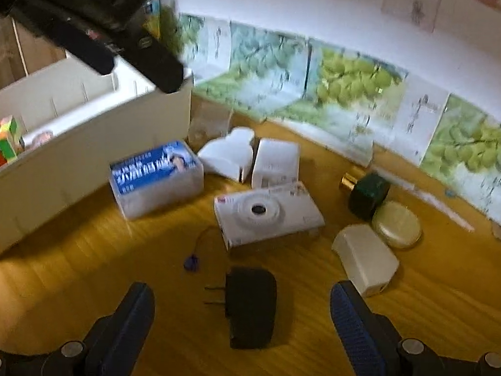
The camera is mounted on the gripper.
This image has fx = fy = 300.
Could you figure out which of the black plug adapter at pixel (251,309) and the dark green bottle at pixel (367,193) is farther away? the dark green bottle
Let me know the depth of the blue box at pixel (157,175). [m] approx. 0.271 meters
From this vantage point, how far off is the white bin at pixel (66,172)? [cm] approx. 25.4 centimeters
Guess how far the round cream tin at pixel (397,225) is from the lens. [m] approx. 0.264 meters
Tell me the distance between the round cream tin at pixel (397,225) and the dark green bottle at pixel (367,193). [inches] approx. 1.7 inches
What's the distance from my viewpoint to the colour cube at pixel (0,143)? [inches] approx. 11.4 inches
